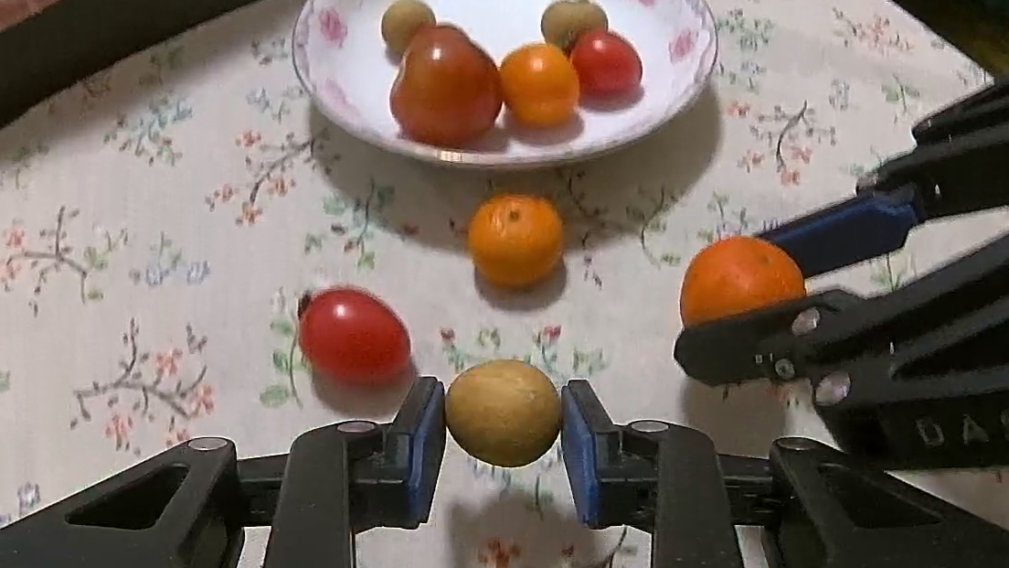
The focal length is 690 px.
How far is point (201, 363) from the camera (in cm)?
21.5
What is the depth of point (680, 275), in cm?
24.1
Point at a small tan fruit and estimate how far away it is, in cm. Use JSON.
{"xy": [501, 412], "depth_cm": 14.1}
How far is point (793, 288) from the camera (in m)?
0.17
